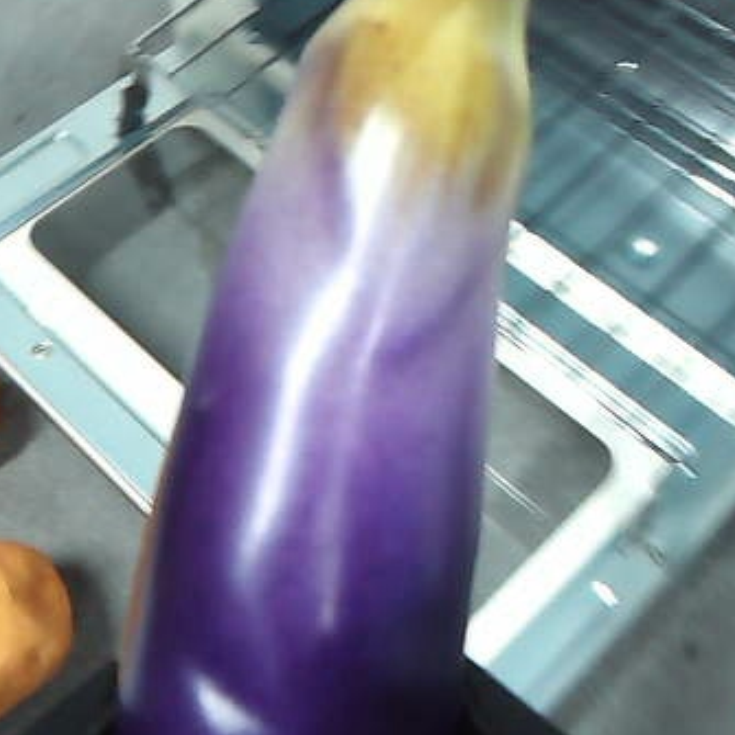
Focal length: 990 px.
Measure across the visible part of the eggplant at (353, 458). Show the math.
True size ≈ 3.0 cm
Edge pixels: (173, 444), (481, 469)
Size in the image = √((481 − 173)² + (469 − 444)²) = 309 px
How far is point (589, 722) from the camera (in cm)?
33.3
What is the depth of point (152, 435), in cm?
34.8
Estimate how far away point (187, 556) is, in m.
0.091
